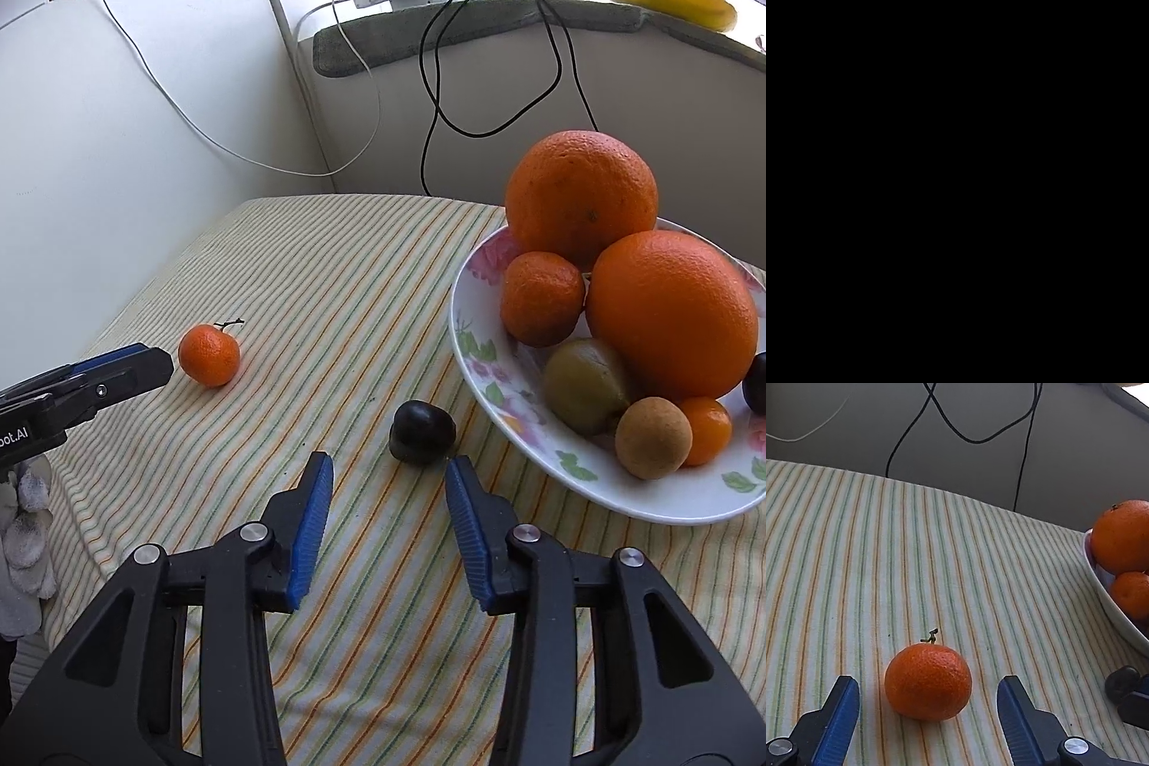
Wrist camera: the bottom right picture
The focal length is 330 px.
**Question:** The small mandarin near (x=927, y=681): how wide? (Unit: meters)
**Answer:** ~0.037 m.

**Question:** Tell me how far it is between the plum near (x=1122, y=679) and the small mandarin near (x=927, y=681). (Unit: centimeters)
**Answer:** ~13.2 cm.

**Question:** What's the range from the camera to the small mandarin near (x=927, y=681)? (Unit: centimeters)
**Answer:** ~12.7 cm.

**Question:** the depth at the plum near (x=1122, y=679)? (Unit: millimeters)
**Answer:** ~176 mm.

